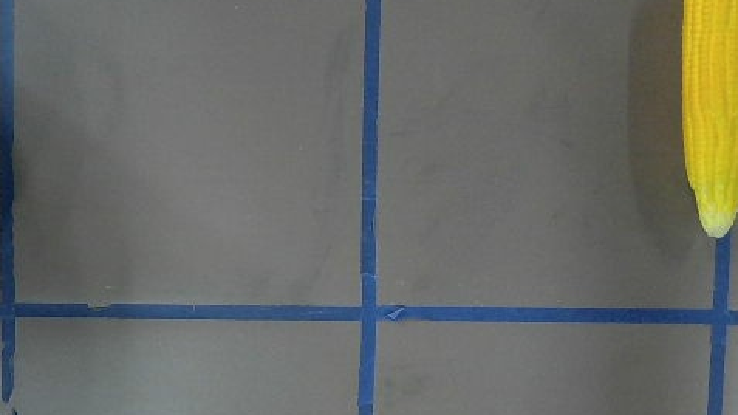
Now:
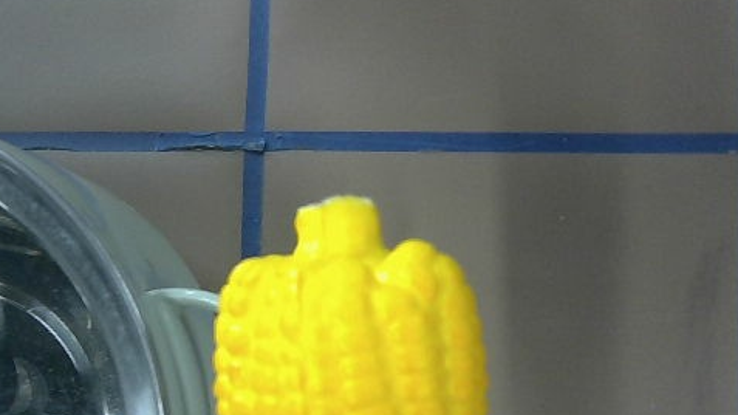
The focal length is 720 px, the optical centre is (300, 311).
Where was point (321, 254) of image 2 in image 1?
out of view
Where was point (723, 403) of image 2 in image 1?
[350, 146]
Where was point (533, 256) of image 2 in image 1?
[214, 37]
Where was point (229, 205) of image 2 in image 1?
out of view
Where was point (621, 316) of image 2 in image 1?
[278, 82]
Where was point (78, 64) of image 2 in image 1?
out of view
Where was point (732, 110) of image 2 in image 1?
out of view
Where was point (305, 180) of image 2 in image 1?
out of view
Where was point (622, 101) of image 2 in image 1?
out of view
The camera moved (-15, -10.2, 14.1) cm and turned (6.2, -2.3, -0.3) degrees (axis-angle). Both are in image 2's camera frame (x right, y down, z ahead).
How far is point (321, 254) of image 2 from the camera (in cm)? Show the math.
Match in image 1: out of view, so can't triangulate
Depth by eye ≈ 12.3 cm
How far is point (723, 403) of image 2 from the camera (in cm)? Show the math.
Match in image 1: (350, 146)
Lens distortion: small
Corrected for the turn = (350, 146) rotated by (-6.2, 2.3, 0.3) degrees = (379, 226)
Shift in x = 379 − 723 = -344 px
Pixels from centre = 379 − 300 = 79 px
Depth = (focal length × move right − pixels from centre × move ahead) ÷ shift = (720 × (-15) − 79 × 14.1) ÷ (-344) = (-10800 − 1113.9) ÷ (-344) = -11913.9 ÷ (-344) = 34.6 cm
